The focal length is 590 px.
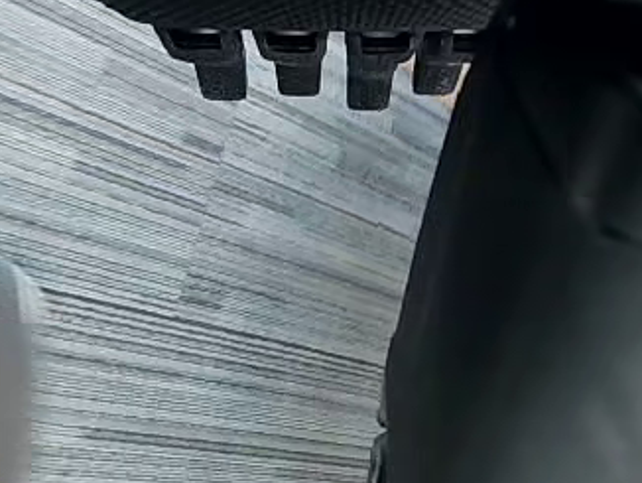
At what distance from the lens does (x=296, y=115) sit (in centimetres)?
73.6

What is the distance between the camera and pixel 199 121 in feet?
2.188

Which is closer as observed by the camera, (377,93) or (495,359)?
(495,359)

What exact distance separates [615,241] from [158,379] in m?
0.647

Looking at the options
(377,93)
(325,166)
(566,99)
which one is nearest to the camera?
(566,99)

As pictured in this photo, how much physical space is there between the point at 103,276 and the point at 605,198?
2.030ft

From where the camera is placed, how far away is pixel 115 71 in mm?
615

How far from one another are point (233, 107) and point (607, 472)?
673 millimetres

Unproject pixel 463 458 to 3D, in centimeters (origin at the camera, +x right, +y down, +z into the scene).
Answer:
(1.4, 2.1, 5.8)

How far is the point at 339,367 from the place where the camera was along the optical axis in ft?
2.539

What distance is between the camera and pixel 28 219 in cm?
57.3

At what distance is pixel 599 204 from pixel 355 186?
2.448 ft

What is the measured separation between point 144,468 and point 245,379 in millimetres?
136

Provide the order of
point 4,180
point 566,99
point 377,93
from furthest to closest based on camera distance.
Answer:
point 4,180 > point 377,93 > point 566,99

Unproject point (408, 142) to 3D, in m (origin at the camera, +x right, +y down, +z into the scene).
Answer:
(0.128, -0.144, 0.838)

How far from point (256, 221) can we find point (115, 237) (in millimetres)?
164

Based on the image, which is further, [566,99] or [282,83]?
[282,83]

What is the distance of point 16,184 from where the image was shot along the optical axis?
1.859 feet

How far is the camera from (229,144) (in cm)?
68.6

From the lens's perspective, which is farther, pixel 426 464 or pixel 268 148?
pixel 268 148

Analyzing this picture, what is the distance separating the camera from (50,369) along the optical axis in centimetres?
58.7

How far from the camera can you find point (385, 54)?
119 mm

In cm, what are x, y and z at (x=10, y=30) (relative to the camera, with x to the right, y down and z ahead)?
(-29.7, -20.3, 56.2)
